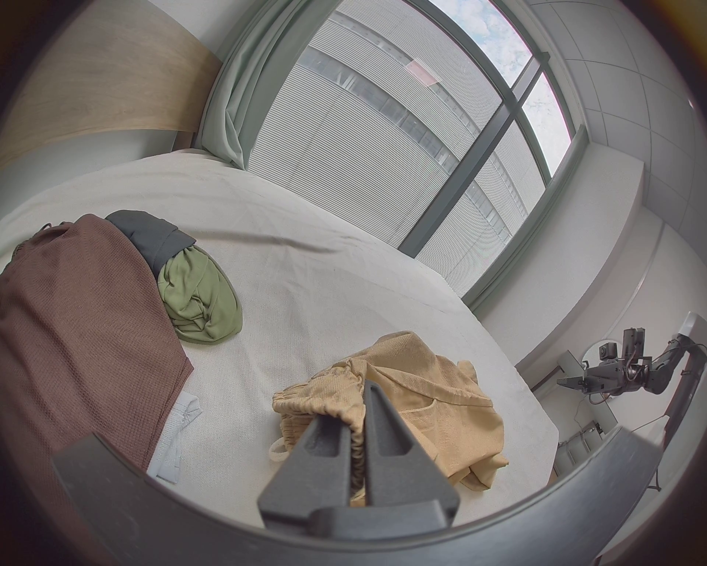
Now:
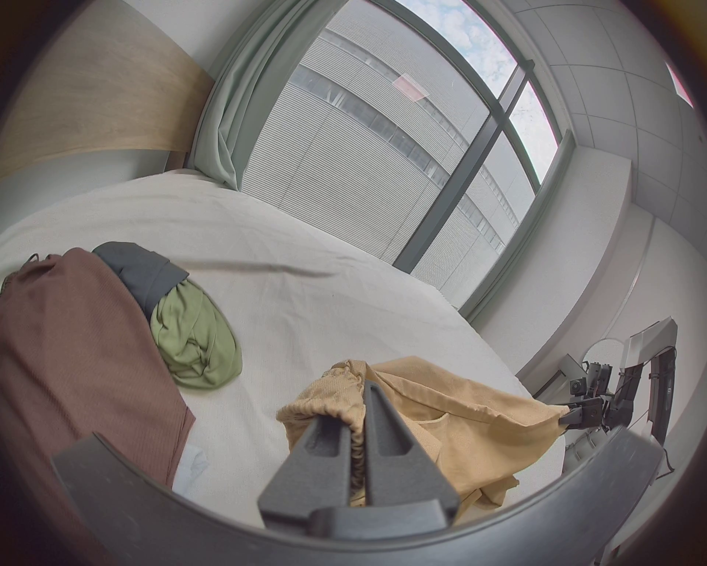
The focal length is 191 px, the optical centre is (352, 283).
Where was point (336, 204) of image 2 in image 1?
[342, 185]
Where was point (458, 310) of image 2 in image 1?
[461, 297]
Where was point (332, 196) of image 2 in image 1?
[338, 177]
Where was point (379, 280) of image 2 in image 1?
[382, 261]
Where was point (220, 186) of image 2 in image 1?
[227, 165]
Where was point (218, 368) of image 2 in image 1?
[219, 323]
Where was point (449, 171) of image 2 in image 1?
[458, 158]
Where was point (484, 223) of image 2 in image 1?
[494, 215]
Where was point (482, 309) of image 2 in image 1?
[486, 298]
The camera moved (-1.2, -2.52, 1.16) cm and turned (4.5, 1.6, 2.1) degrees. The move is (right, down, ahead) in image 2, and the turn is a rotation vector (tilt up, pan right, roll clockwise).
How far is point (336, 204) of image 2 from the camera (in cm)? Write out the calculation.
Same point in image 1: (342, 185)
Lens distortion: too large to triangulate
Estimated depth: about 113.9 cm
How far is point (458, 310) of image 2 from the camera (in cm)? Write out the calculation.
Same point in image 1: (461, 297)
Lens distortion: too large to triangulate
Estimated depth: about 186.8 cm
